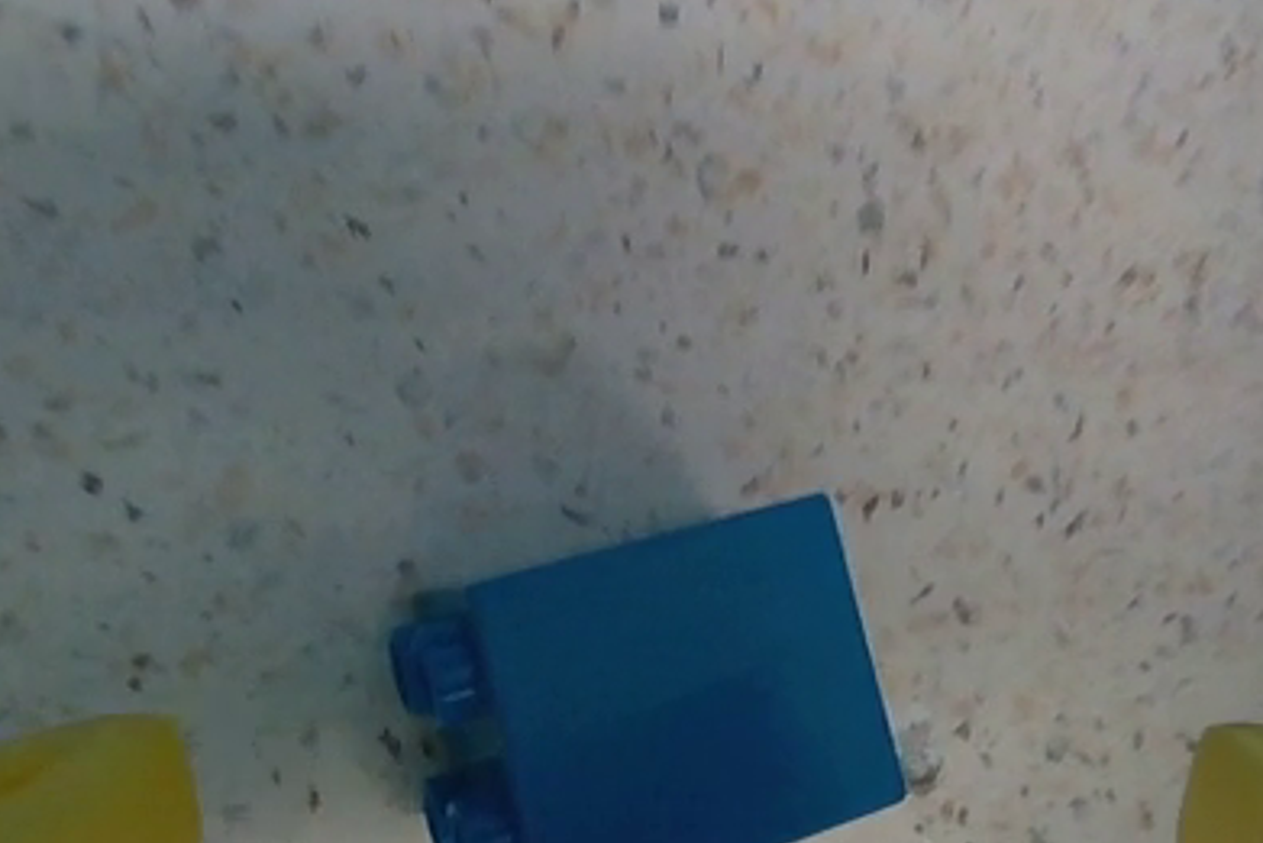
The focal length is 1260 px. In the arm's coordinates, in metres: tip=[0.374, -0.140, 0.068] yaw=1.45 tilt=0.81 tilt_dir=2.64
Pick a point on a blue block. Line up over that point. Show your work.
Blue block: pixel (657, 705)
Where the gripper would land: (590, 761)
Offset right in the picture ≈ 0.006 m
Offset up in the picture ≈ 0.005 m
Picture right, in the arm's axes = (cos(yaw), sin(yaw)) = (cos(1.45), sin(1.45)) = (0.121, 0.993)
Picture up, in the arm's axes = (-sin(yaw), cos(yaw)) = (-0.993, 0.121)
Move = offset right × picture right + offset up × picture up = 0.006 × (0.121, 0.993) + 0.005 × (-0.993, 0.121) = (-0.004, 0.007) m
New position = tip + move = (0.374, -0.140) + (-0.004, 0.007) = (0.370, -0.133) m
Length of the move = √((-0.004)² + 0.007²) = 0.008 m
Lined up before moving (within 0.02 m)? 0.008 < 0.02, so yes
